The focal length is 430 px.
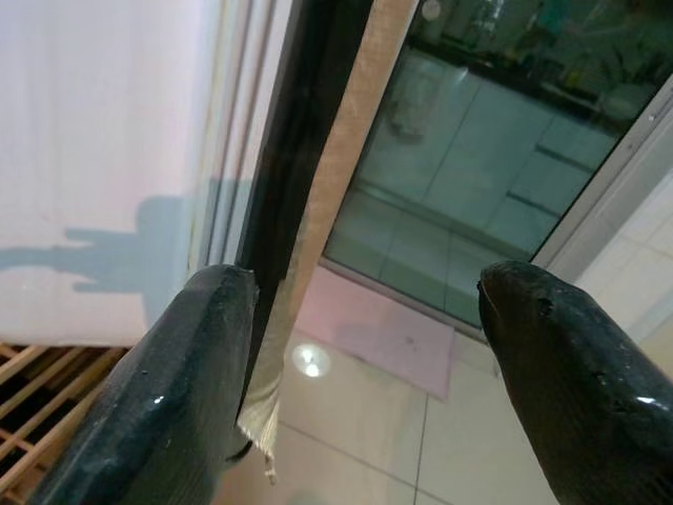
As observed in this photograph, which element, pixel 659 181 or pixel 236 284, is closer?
pixel 236 284

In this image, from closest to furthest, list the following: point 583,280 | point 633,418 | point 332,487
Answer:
1. point 633,418
2. point 332,487
3. point 583,280

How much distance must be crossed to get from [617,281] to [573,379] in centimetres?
112.5

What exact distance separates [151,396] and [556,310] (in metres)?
0.07

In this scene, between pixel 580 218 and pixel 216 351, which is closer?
pixel 216 351

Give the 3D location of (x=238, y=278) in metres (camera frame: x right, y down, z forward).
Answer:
(-0.020, 0.005, 0.087)

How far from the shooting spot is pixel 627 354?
2.46 inches

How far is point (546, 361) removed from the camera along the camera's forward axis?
0.07m

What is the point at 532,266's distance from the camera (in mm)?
89

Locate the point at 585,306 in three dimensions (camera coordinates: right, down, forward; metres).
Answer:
(0.042, 0.009, 0.071)

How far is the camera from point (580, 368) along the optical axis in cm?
6.4

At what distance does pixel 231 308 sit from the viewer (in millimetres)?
77

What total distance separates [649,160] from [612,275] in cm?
26.9

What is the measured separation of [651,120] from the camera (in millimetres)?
927

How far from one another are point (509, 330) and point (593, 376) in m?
0.02

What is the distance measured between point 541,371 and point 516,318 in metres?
0.01

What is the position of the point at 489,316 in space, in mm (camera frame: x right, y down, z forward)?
(35, 14, 96)

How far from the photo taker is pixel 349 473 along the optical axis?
90.0 centimetres

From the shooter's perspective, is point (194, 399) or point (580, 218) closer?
point (194, 399)

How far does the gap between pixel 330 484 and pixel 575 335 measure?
3.057 feet

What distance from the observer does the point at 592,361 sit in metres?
0.06

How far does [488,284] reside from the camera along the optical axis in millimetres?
96

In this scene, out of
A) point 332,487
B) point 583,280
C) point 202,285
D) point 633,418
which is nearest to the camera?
point 633,418
